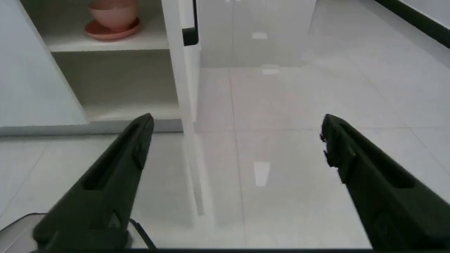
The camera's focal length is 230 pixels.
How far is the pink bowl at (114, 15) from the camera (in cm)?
65.8
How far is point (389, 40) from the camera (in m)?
1.515
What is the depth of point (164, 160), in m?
0.889
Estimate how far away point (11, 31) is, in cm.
61.4
